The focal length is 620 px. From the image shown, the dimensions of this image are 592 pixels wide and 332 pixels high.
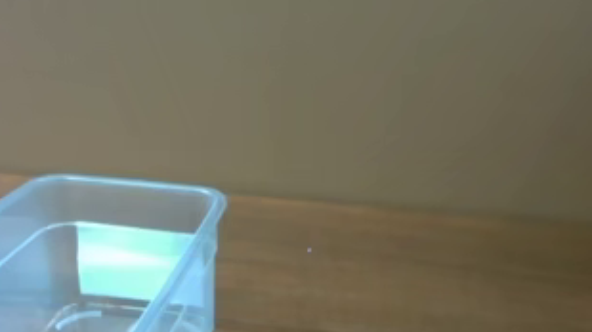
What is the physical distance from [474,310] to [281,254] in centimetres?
16.7

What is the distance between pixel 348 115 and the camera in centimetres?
60.3

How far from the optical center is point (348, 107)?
0.599 meters

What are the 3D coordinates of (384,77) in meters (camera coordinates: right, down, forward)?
(0.084, -0.081, 0.582)

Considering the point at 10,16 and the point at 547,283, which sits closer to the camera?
the point at 547,283

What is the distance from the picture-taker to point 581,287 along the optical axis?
48.9cm

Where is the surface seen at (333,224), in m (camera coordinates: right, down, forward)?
(0.036, 0.056, 0.584)

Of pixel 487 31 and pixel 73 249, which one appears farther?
pixel 487 31

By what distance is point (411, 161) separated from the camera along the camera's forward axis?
0.609 meters

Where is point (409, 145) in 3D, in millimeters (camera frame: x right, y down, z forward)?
(112, -19, 605)

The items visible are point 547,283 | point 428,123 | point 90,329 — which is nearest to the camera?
point 90,329

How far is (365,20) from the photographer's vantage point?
56.6cm

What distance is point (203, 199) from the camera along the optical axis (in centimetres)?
39.6

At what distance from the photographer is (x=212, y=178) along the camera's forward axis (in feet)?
2.140

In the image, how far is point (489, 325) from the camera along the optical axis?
0.436 metres

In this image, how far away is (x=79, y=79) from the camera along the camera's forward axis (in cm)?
63.3

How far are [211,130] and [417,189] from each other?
8.44 inches

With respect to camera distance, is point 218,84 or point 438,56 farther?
point 218,84

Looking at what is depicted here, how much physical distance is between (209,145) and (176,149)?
0.035 metres

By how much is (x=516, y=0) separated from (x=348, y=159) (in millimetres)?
211

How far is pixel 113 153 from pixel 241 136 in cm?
13.8

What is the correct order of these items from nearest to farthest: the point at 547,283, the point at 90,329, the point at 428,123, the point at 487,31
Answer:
the point at 90,329 → the point at 547,283 → the point at 487,31 → the point at 428,123

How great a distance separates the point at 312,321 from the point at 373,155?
0.226m
